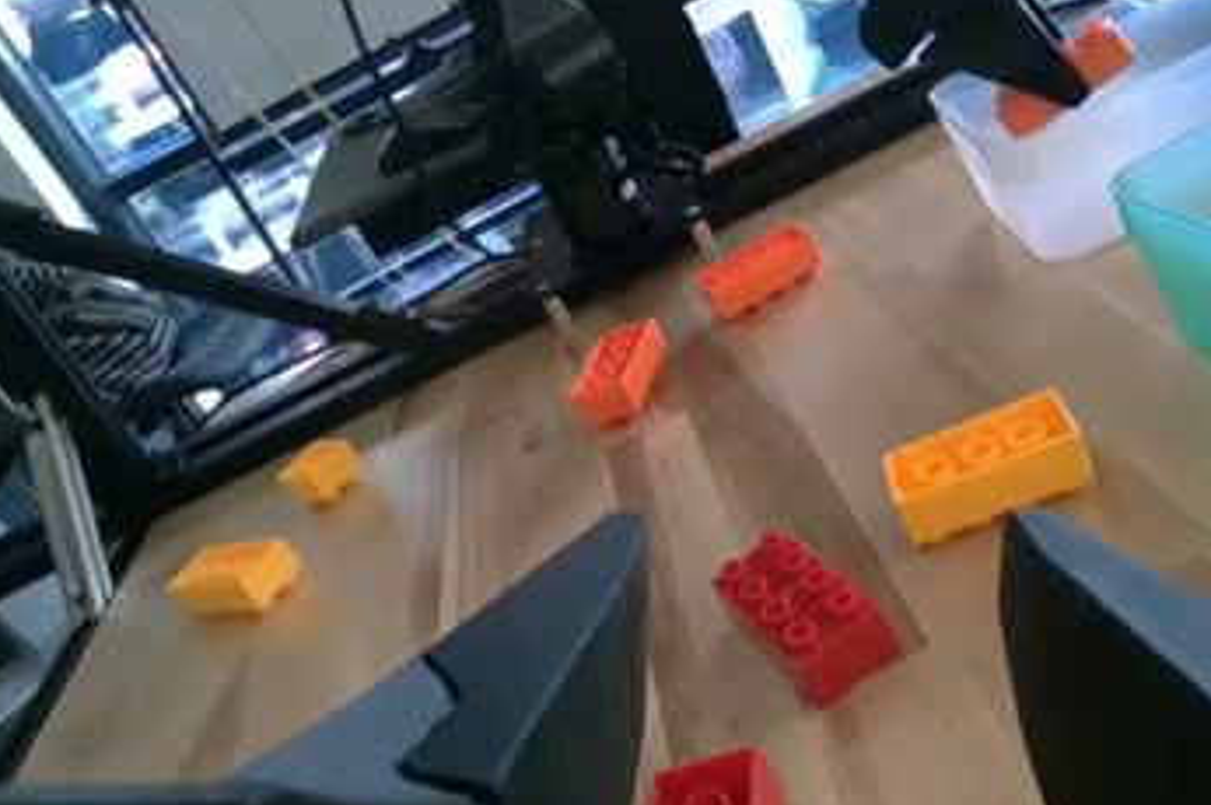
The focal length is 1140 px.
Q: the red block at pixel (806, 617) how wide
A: 3 centimetres
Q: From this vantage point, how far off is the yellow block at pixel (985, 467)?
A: 37 centimetres
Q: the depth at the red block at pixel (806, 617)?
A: 35 centimetres
